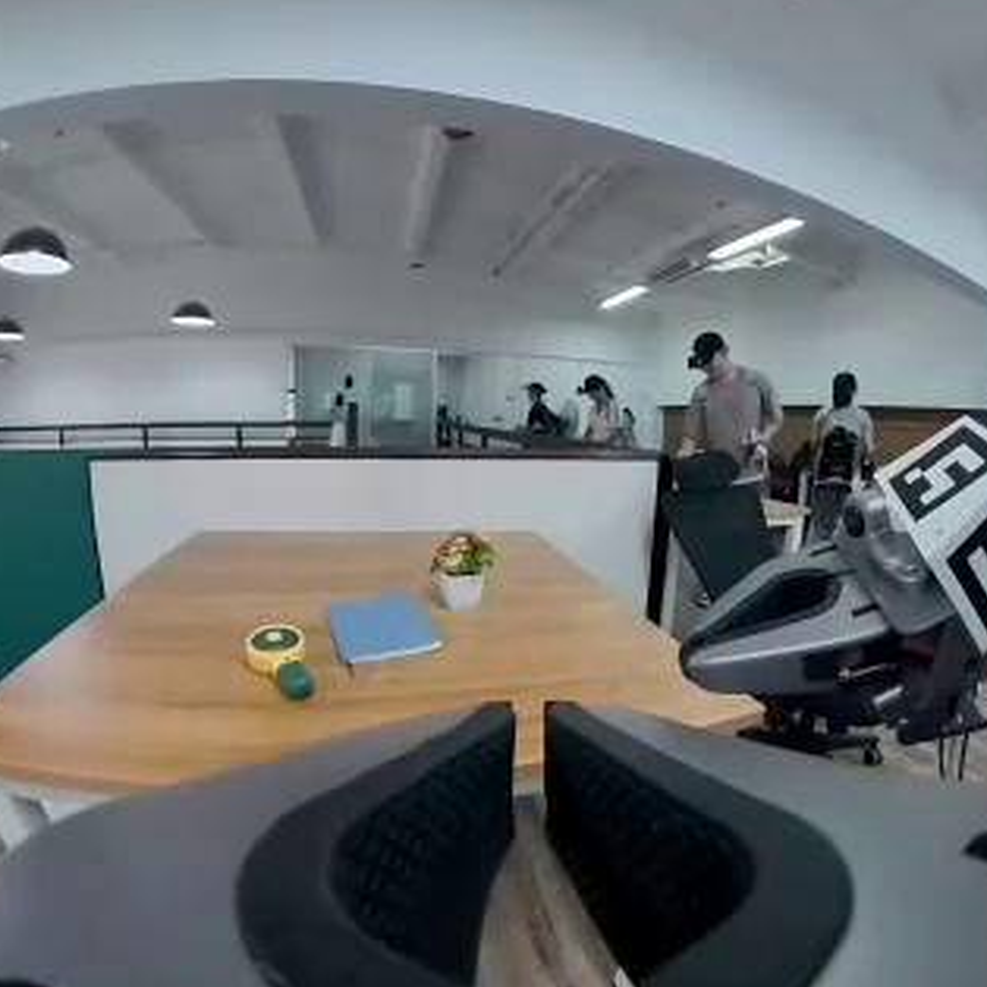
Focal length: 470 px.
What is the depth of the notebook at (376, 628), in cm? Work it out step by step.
Physical size ≈ 15.7 cm
Opposite edges: (333, 635), (429, 620)
Apparent size = √((429 − 333)² + (635 − 620)²) = 97 px
Depth = focal length × physical size / apparent size = 470 × 15.7 / 97 = 76.1 cm
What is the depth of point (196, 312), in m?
5.040
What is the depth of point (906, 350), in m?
3.783
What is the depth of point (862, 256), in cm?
414.0
